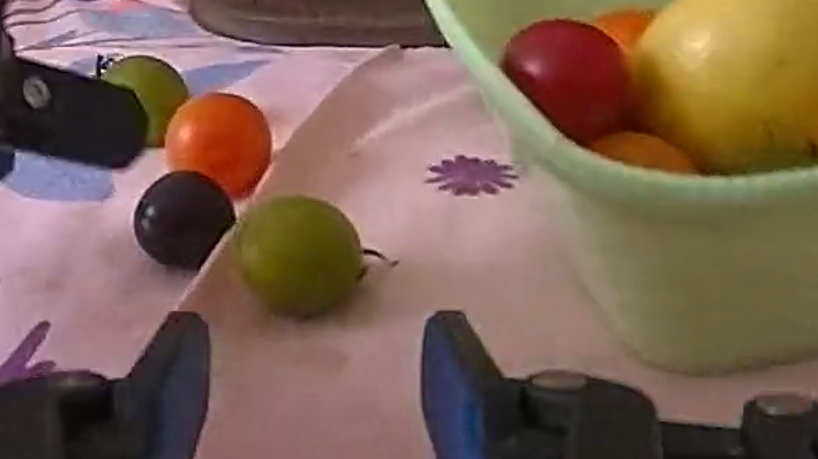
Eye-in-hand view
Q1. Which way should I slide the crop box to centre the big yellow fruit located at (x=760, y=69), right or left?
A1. Right.

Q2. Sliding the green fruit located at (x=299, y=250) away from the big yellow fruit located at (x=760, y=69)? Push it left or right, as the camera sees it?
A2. Left.

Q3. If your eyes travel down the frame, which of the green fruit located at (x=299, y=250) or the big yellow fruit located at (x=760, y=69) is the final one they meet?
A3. The green fruit.

